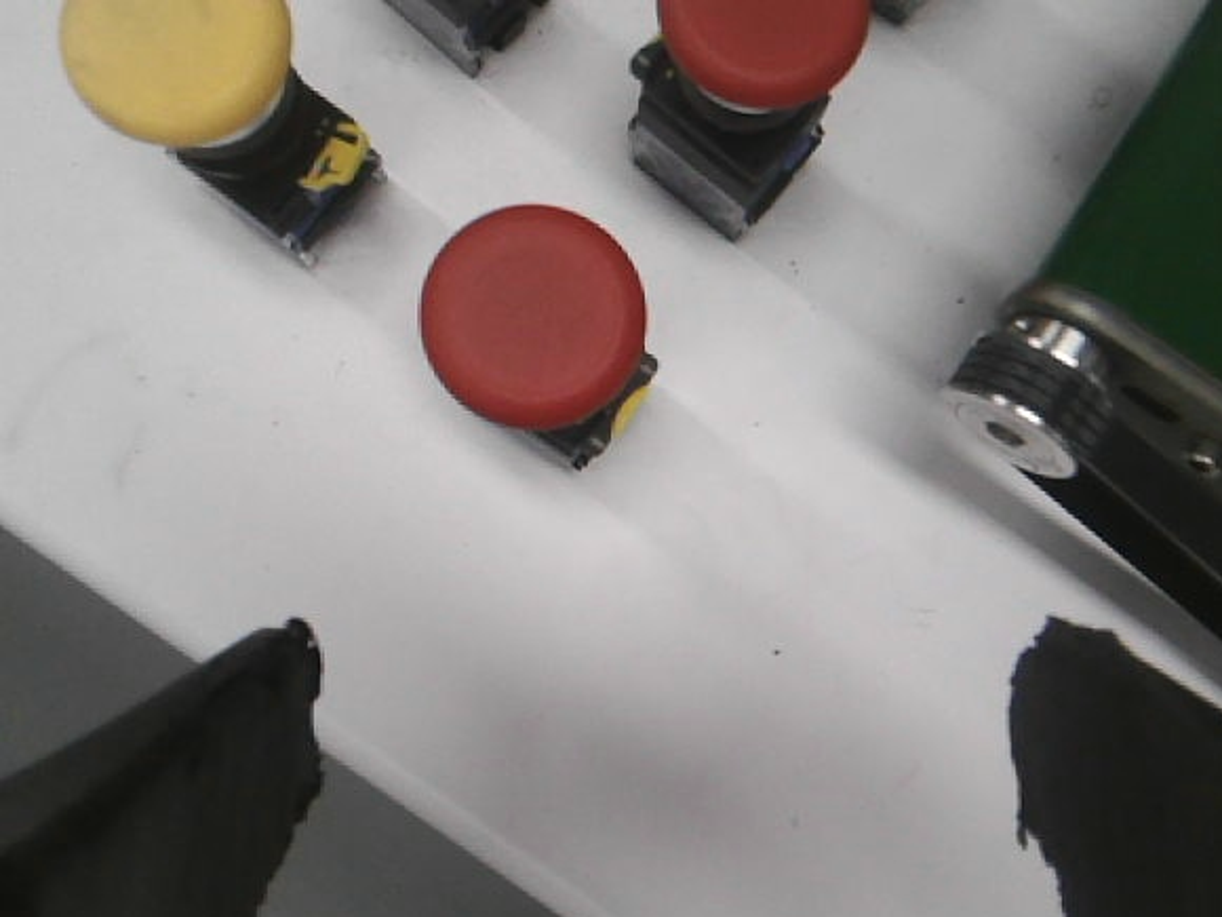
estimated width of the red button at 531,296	37 mm
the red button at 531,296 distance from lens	174 mm
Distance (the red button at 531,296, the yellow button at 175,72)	70 mm
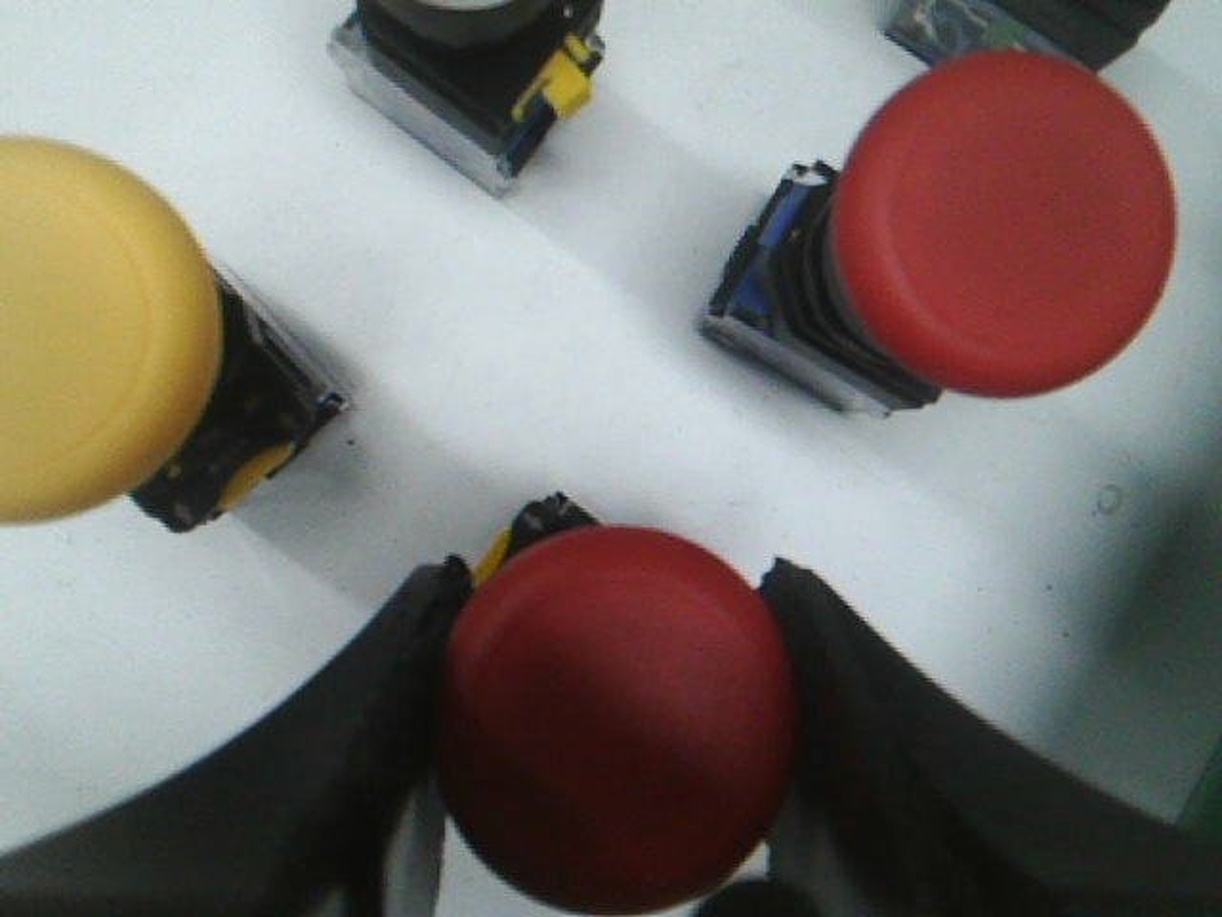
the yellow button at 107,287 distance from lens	91 mm
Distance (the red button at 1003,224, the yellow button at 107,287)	92 mm
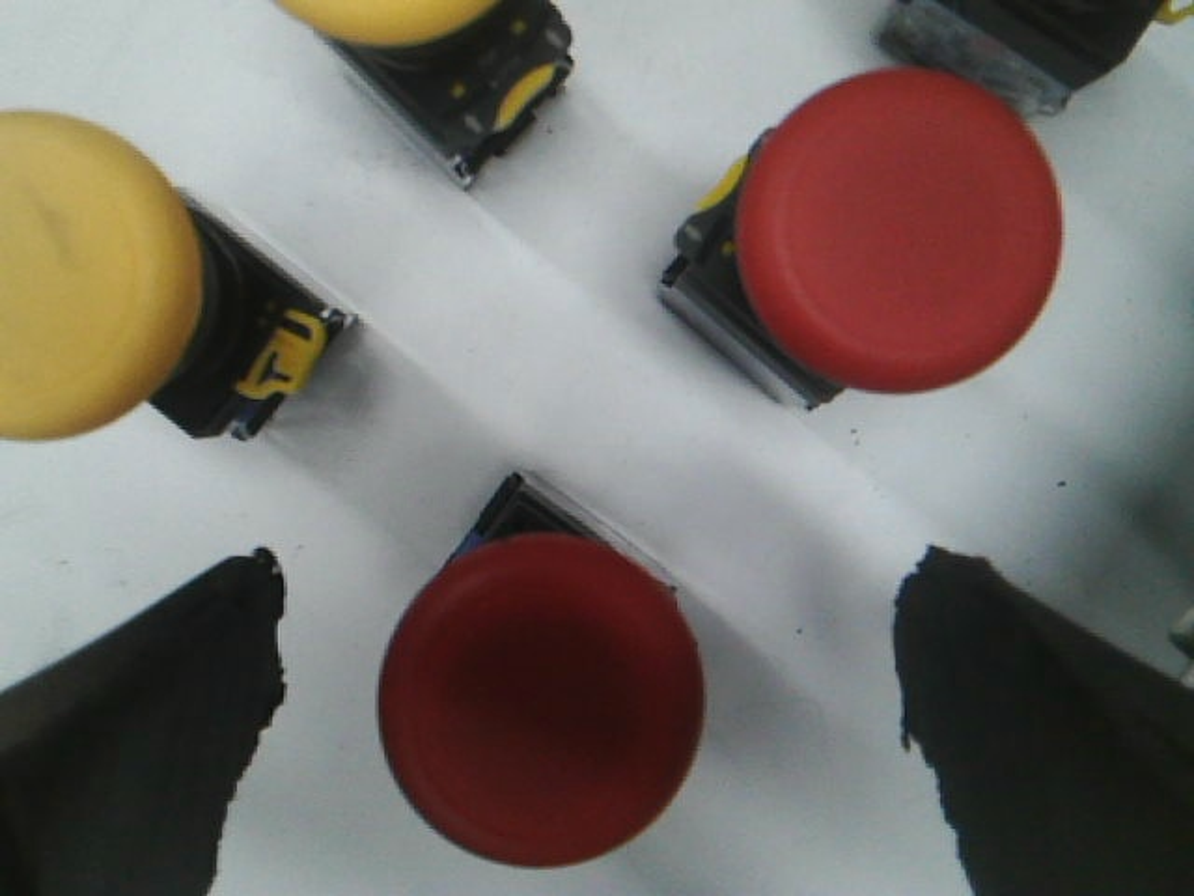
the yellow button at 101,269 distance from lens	105 mm
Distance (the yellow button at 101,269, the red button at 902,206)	92 mm
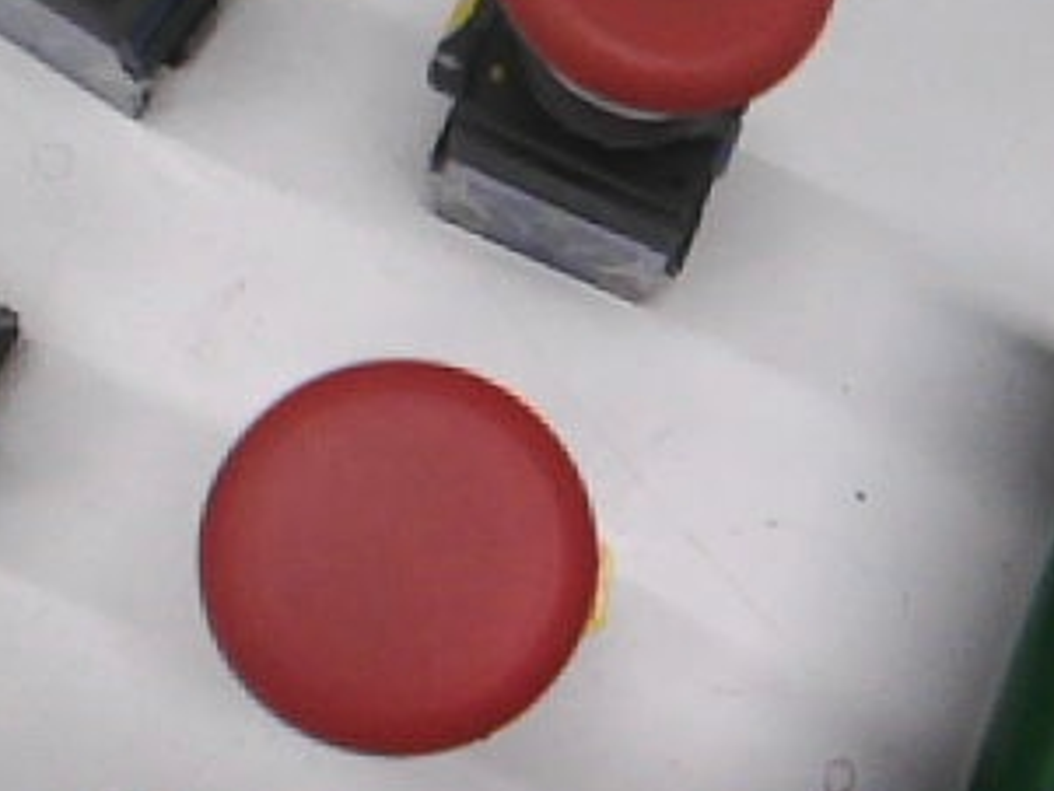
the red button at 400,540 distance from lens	165 mm
